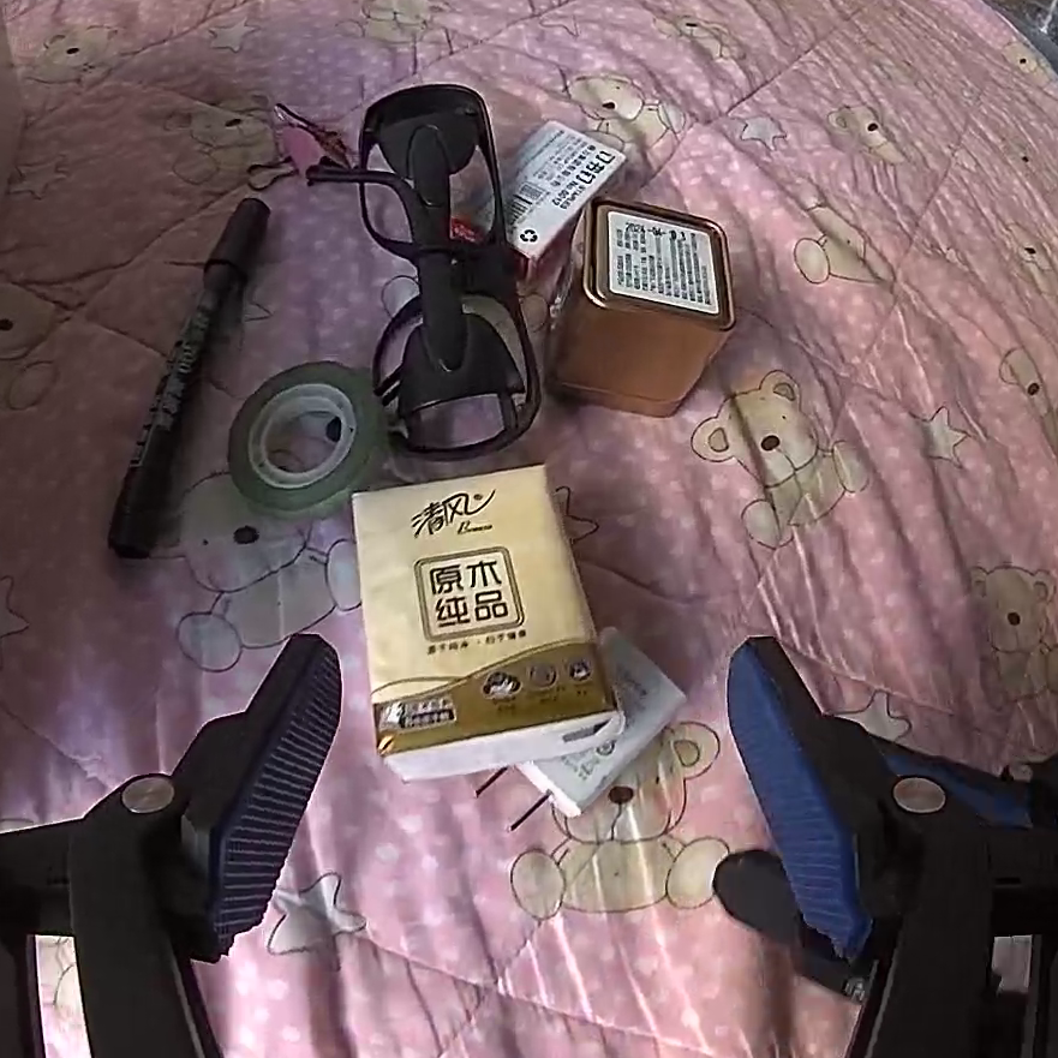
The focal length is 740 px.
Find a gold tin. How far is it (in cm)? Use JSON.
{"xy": [646, 309], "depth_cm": 20.5}
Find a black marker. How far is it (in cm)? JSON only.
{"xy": [186, 377], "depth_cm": 20.6}
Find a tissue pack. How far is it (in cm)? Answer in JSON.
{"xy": [480, 621], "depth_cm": 16.5}
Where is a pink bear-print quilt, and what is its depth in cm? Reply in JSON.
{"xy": [868, 267], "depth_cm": 30.9}
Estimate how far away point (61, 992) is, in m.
0.124
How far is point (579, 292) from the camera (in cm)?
20.9
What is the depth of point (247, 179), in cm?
26.1
